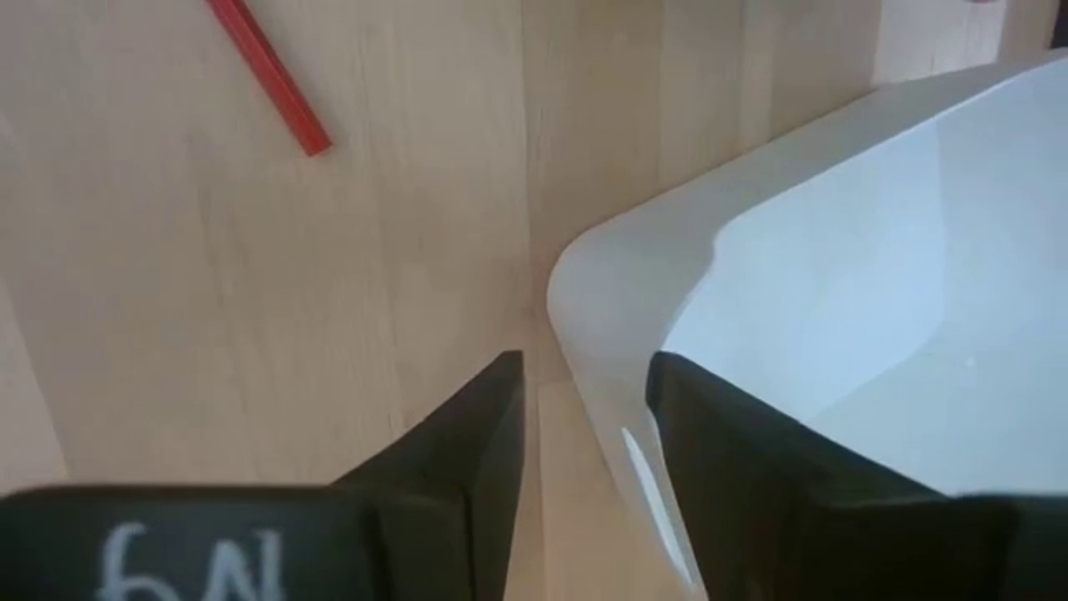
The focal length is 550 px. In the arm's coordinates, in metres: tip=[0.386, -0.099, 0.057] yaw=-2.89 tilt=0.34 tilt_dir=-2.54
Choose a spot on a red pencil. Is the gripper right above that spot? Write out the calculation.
Red pencil: pixel (284, 94)
Going straight down, the gripper lands at: (495, 308)
Offset right in the image ≈ -0.055 m
Offset up in the image ≈ 0.062 m
Image right, in the arm's axes = (cos(yaw), sin(yaw)) = (cos(-2.89), sin(-2.89)) = (-0.969, -0.249)
Image up, in the arm's axes = (-sin(yaw), cos(yaw)) = (0.249, -0.969)
Move = offset right * image right + offset up * image up = -0.055 * (-0.969, -0.249) + 0.062 * (0.249, -0.969) = (0.069, -0.046) m
Target = tip + move = (0.386, -0.099) + (0.069, -0.046) = (0.455, -0.145) m
Length of the move = sqrt(0.069^2 + (-0.046)^2) = 0.083 m
Lined up (within 0.02 m)? 0.083 >= 0.02, so no
